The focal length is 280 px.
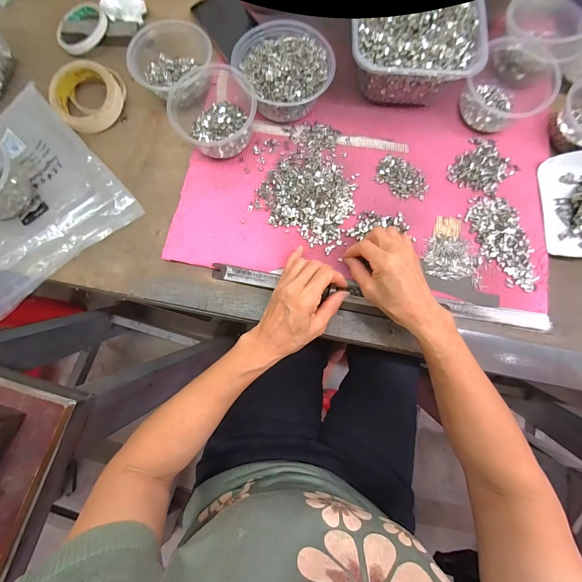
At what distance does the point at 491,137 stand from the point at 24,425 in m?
0.78

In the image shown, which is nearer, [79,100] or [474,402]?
[474,402]

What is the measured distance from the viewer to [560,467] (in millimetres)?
455

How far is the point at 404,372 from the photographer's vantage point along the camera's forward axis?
0.50 meters

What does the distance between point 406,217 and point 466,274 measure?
113 mm

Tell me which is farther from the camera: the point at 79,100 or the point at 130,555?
the point at 79,100

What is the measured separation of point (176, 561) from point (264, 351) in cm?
18.6

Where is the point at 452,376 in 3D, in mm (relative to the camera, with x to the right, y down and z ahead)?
(173, 92, 304)

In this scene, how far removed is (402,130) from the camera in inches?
17.16

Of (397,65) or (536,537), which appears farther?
(397,65)

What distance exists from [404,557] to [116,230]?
0.49 metres

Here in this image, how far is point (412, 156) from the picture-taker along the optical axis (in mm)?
424

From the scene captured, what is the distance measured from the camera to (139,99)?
17.61 inches

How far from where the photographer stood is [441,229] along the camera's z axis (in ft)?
1.32

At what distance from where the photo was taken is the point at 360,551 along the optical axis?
25.5 cm

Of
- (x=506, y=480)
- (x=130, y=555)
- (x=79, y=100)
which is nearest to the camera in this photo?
(x=130, y=555)

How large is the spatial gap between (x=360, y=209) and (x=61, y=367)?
1.15m

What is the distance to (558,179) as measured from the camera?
412 mm

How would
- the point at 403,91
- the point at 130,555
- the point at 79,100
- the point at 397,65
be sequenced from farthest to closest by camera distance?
the point at 79,100
the point at 403,91
the point at 397,65
the point at 130,555

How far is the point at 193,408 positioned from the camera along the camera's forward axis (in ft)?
1.06

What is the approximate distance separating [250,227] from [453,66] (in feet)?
1.12

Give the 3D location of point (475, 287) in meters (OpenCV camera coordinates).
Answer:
(0.251, -0.004, 0.386)

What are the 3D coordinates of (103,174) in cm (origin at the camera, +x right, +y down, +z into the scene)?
(-27.1, -16.9, 41.0)
